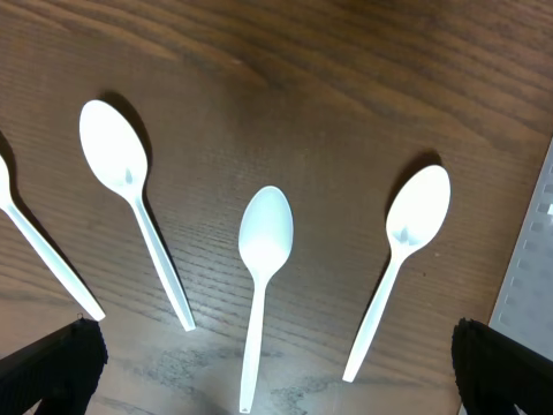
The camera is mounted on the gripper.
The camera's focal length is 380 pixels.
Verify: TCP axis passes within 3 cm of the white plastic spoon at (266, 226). No
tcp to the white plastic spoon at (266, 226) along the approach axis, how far Approximately 156 mm
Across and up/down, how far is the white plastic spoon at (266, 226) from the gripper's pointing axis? 4 mm left / 53 mm down
